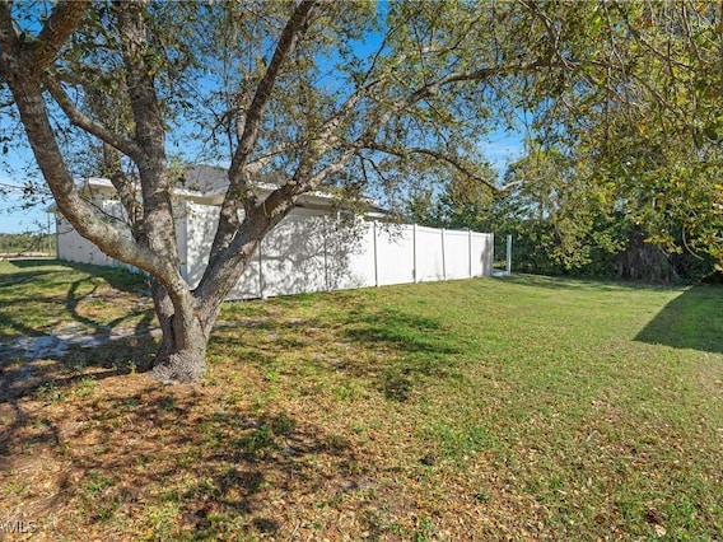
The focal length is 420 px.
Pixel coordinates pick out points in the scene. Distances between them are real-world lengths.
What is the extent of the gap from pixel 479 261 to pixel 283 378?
1351 centimetres

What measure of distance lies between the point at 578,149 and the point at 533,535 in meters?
3.38

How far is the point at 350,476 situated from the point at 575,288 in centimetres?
1474

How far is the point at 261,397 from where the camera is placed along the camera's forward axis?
162 inches

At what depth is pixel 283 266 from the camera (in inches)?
373

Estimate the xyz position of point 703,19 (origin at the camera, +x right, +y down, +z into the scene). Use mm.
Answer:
(2090, -1538, 2582)

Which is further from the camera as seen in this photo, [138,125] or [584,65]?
[138,125]

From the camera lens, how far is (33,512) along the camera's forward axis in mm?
2374

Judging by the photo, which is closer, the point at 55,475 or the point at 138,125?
the point at 55,475

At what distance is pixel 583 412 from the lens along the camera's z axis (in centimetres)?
409

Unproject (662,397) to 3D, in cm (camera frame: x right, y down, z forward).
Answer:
(321, 136, 450)

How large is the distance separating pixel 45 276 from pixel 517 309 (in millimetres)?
11967

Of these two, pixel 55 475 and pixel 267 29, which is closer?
pixel 55 475

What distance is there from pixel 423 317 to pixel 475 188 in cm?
263

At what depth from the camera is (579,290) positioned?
47.7 feet

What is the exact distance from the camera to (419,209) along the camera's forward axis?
354 inches

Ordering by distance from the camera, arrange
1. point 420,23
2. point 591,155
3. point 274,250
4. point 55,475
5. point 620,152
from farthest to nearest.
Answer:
1. point 274,250
2. point 420,23
3. point 591,155
4. point 620,152
5. point 55,475

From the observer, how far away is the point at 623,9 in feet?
8.70

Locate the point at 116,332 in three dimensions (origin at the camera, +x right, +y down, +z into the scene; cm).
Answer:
(-360, 91, 607)

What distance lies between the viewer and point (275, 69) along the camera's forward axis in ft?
13.3

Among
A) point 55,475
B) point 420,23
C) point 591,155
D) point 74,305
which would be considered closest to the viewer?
point 55,475

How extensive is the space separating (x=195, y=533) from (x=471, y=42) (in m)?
5.61

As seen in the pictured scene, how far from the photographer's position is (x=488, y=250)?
1749cm
